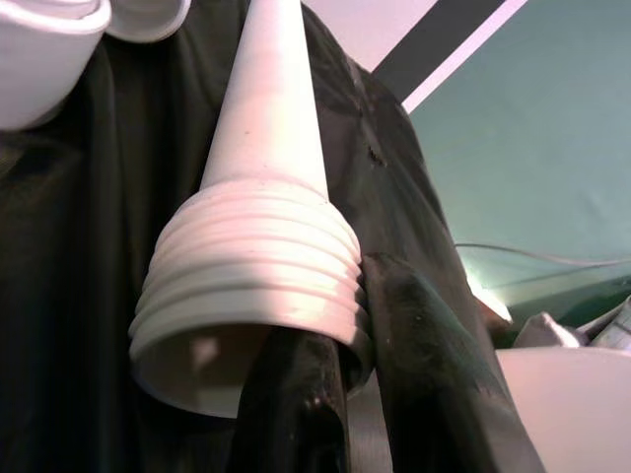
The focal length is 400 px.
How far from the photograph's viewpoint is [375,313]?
0.240 ft

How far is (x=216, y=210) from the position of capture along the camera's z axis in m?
0.079

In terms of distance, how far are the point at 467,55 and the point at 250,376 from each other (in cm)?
75.4

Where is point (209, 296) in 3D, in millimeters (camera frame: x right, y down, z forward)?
(-18, 11, 67)

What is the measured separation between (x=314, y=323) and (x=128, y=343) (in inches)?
1.84

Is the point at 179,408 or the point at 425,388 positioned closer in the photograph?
the point at 425,388

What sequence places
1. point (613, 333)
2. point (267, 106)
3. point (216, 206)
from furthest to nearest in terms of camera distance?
point (613, 333), point (267, 106), point (216, 206)

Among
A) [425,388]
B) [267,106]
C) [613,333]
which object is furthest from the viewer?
[613,333]

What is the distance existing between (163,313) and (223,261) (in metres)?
0.014

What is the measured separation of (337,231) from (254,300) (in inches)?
1.12

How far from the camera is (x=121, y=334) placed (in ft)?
0.284

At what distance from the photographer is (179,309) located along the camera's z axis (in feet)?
0.222

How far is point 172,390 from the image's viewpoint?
0.280 ft

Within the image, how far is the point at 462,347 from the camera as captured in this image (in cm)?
6.2

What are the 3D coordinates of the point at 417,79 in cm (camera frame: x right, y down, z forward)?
(18.2, -27.4, 71.8)

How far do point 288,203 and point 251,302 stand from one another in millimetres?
25

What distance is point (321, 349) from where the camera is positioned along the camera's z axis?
0.065m

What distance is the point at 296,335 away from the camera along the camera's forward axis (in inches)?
2.59

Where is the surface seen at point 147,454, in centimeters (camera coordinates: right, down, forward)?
(-3.6, 4.7, 8.4)

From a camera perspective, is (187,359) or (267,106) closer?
(187,359)

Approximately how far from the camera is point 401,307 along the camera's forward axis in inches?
2.73

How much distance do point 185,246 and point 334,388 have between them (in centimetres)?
3.7
